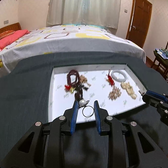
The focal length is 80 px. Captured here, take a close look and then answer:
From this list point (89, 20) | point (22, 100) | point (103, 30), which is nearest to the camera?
point (22, 100)

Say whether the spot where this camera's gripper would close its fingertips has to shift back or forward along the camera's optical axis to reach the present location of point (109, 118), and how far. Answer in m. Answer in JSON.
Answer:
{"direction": "back", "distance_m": 0.056}

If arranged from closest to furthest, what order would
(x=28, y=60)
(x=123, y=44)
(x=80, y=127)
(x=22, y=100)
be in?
(x=80, y=127) < (x=22, y=100) < (x=28, y=60) < (x=123, y=44)

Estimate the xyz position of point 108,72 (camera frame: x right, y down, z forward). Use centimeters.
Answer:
(10.1, -4.6, 32.1)

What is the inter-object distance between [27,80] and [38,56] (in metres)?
0.254

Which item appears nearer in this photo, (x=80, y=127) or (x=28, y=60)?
(x=80, y=127)

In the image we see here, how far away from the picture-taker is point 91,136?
0.156 meters

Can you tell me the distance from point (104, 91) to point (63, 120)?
19.8 cm

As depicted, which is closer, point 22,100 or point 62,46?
point 22,100

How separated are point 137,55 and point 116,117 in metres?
0.634

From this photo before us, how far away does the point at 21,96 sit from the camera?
0.211 m

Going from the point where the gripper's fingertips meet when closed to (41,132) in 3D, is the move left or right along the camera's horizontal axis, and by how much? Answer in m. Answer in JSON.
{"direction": "left", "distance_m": 0.044}

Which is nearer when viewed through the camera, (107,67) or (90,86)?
(90,86)

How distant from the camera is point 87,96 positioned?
0.236m

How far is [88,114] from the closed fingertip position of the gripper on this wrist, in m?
0.079

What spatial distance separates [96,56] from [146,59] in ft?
8.486

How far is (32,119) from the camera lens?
0.553ft

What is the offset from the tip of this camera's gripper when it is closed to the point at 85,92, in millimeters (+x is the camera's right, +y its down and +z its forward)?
(2, -7, 114)

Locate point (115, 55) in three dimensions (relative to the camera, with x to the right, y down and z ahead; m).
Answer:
(0.212, -0.193, 0.492)

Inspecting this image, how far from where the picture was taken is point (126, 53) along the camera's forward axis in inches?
21.31

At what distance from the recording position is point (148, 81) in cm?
31.2

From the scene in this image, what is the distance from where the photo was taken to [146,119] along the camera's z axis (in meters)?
0.177

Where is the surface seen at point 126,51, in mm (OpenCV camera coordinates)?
(334, -260, 530)

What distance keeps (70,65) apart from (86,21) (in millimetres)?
1712

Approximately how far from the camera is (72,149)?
0.131 metres

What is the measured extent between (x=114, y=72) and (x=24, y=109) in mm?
364

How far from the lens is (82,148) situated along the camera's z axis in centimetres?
13.4
